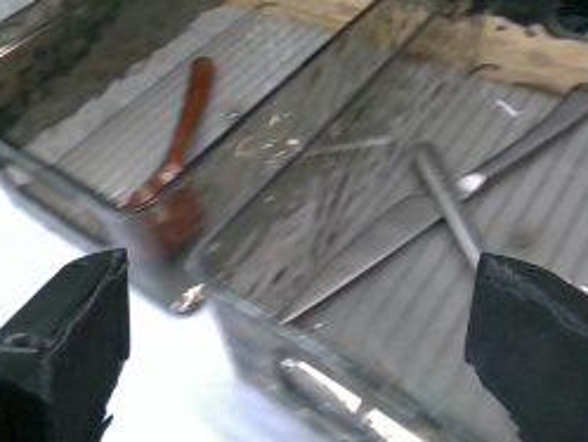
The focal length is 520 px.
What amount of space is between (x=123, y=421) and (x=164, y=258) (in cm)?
7.1

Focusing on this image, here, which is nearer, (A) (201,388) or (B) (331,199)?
(A) (201,388)

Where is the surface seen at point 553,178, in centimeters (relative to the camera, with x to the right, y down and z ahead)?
(13.2, -2.1, 27.6)

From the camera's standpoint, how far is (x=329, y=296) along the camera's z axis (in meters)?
0.238

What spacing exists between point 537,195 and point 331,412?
0.544 feet

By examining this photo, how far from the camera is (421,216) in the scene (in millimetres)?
264

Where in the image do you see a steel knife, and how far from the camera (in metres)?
[409,225], 0.260 metres

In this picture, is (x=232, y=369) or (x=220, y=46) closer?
(x=232, y=369)

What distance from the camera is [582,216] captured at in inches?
10.20

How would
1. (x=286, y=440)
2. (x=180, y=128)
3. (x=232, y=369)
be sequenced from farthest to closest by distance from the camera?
1. (x=180, y=128)
2. (x=232, y=369)
3. (x=286, y=440)

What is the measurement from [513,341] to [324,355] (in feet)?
0.204

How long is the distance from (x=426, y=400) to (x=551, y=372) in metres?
0.136

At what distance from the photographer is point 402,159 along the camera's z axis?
11.39 inches

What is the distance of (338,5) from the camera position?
380 mm

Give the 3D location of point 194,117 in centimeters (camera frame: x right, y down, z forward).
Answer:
(-6.2, -6.5, 32.0)

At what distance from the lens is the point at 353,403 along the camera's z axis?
0.150 m

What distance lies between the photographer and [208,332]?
0.230 metres

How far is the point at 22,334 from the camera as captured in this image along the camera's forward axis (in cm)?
6.3

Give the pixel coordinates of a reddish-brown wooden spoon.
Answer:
[175, 154]
